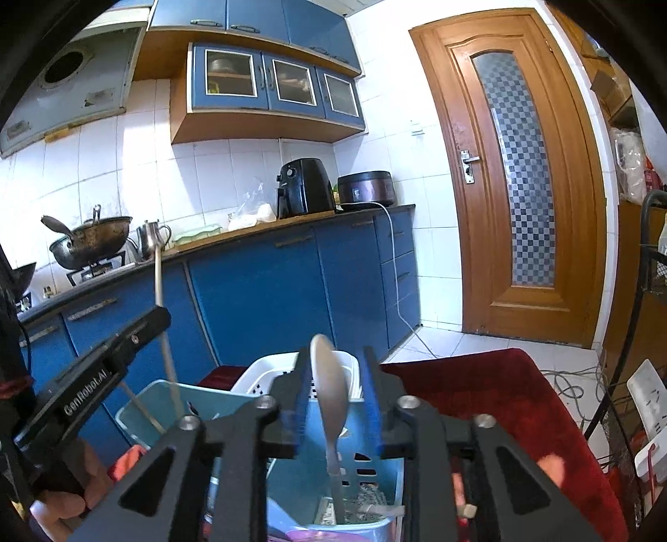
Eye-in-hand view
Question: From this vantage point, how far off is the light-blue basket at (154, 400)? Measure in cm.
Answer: ~15.6 centimetres

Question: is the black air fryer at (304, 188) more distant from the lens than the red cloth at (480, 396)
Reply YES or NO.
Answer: YES

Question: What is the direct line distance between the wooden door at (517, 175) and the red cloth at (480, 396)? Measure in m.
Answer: ~1.193 metres

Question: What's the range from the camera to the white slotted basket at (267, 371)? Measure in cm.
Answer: ~28.9 centimetres

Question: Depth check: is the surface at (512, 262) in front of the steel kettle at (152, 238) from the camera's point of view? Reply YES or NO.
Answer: NO

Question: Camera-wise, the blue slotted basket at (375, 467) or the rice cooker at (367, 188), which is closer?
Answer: the blue slotted basket

